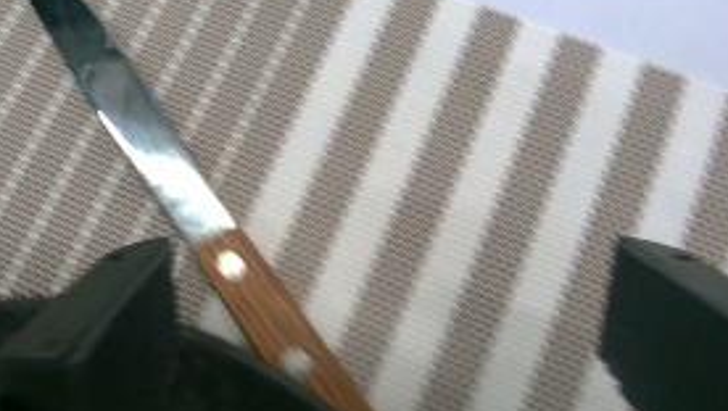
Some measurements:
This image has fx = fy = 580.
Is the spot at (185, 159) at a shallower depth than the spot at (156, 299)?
no
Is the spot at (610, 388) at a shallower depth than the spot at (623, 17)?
yes
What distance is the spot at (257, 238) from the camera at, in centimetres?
14.4
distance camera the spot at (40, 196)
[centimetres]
14.7
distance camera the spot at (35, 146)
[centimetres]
15.1
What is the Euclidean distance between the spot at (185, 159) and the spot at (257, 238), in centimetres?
2.8
